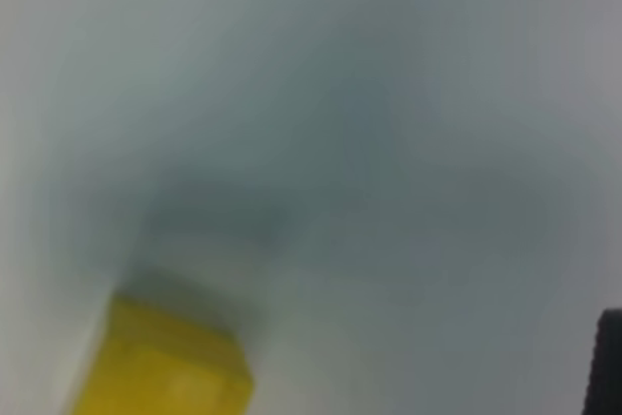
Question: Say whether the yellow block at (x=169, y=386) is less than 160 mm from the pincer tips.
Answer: yes

